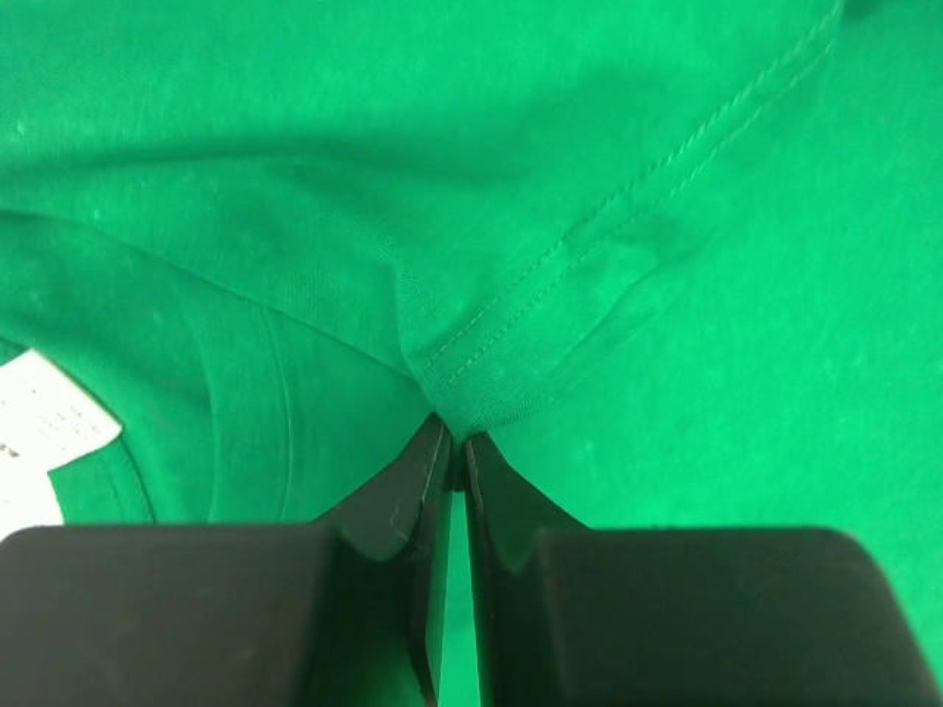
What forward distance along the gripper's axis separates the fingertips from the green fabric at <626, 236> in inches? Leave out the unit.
1.2

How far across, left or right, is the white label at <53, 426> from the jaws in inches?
left 4.3

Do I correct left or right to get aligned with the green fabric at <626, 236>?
right

